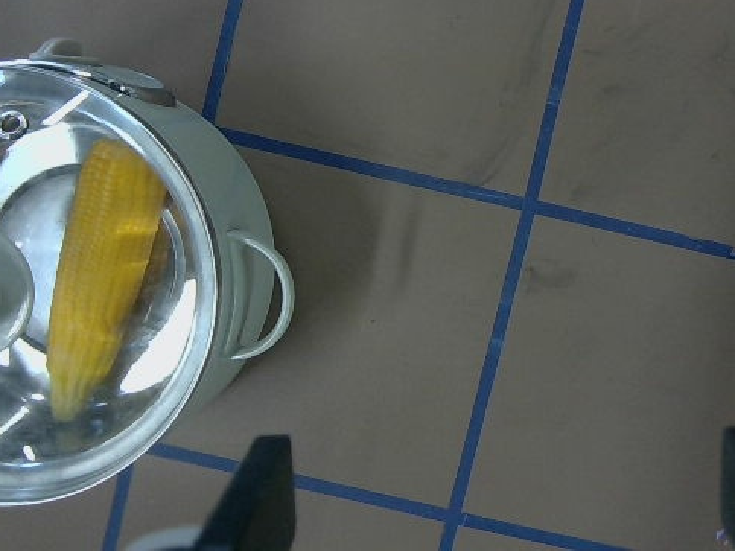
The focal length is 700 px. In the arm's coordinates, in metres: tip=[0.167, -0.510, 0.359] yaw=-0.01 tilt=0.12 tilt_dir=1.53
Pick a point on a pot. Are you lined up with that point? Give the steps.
Pot: pixel (38, 116)
Spot straight below the gripper: (466, 276)
Offset right in the picture ≈ -0.245 m
Offset up in the picture ≈ 0.107 m
Picture right, in the arm's axes = (cos(yaw), sin(yaw)) = (cos(-0.01), sin(-0.01)) = (1.000, -0.010)
Picture up, in the arm's axes = (-sin(yaw), cos(yaw)) = (0.010, 1.000)
Move = offset right × picture right + offset up × picture up = -0.245 × (1.000, -0.010) + 0.107 × (0.010, 1.000) = (-0.244, 0.109) m
Goal = tip + move = (0.167, -0.510) + (-0.244, 0.109) = (-0.077, -0.401) m
Length of the move = √((-0.244)² + 0.109²) = 0.267 m
Lined up (within 0.02 m)? 0.267 ≥ 0.02, so no
